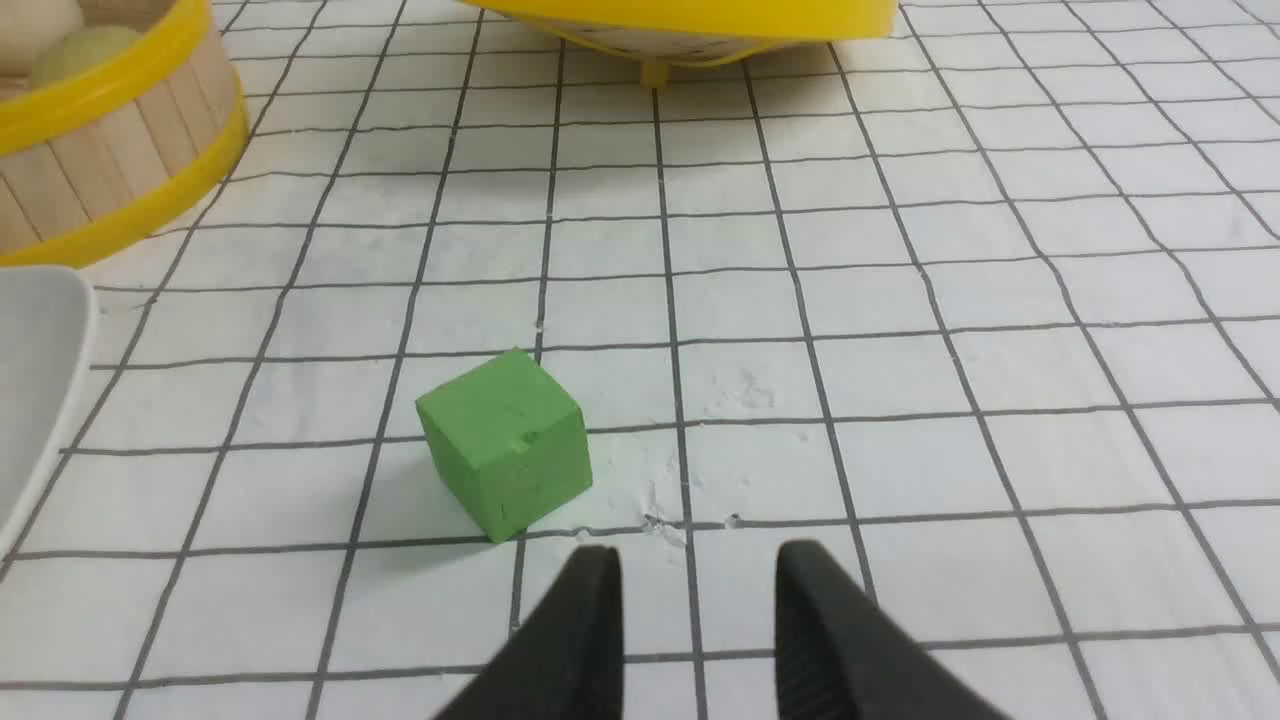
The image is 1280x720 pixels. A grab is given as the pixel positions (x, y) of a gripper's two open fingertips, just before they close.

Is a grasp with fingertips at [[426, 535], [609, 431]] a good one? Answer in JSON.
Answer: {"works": true}

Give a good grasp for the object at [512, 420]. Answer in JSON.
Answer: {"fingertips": [[424, 517], [589, 420]]}

